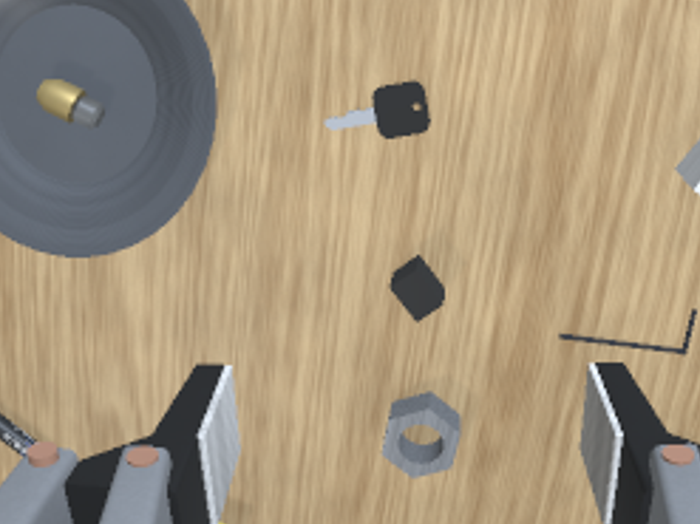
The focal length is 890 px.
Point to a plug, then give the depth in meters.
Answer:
(69,103), 0.424 meters

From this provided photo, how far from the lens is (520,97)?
1.368ft

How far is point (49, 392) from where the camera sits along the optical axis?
507mm

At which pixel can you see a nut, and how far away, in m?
(415,451), 0.478 m

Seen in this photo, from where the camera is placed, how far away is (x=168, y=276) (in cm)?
47.1

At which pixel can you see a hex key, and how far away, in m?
[639,344], 0.449 m

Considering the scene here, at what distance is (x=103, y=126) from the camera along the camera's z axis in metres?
0.444

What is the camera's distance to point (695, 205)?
0.423m

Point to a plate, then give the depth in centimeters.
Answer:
(92, 46), 43.1 centimeters

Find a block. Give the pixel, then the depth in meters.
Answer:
(418, 287), 0.431 meters
